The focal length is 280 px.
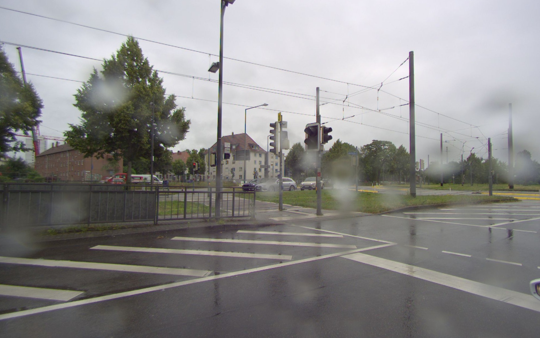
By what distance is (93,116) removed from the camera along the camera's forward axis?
25.5 meters

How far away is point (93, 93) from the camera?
24853 mm

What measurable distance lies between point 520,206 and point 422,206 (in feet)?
14.3

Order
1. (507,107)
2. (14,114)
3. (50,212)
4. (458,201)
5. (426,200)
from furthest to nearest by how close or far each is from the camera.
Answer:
(507,107)
(14,114)
(458,201)
(426,200)
(50,212)

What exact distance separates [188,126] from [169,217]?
73.7 feet

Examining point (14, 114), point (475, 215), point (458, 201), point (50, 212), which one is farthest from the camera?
point (14, 114)

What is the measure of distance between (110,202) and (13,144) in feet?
84.9

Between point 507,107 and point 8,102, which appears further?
point 507,107

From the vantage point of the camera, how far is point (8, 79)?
2247cm

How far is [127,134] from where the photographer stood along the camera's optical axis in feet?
92.8

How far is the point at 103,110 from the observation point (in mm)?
25781

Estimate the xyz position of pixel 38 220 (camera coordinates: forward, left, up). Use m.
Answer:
(5.95, 4.88, -1.04)

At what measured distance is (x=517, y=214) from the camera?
998 cm

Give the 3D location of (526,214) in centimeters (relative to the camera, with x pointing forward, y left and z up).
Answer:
(974, -902, -155)

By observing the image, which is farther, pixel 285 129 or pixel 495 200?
pixel 495 200

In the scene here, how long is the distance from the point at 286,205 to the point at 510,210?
873 cm

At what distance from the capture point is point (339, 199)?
15.2 metres

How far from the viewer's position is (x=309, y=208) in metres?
11.6

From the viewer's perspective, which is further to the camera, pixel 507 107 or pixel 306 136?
pixel 507 107

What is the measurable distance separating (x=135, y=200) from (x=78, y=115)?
79.9 ft

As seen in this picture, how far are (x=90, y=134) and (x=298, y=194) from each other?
20.4 metres

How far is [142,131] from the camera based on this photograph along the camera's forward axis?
2705 cm

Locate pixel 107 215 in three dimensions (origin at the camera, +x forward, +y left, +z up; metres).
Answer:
(6.57, 3.79, -1.06)
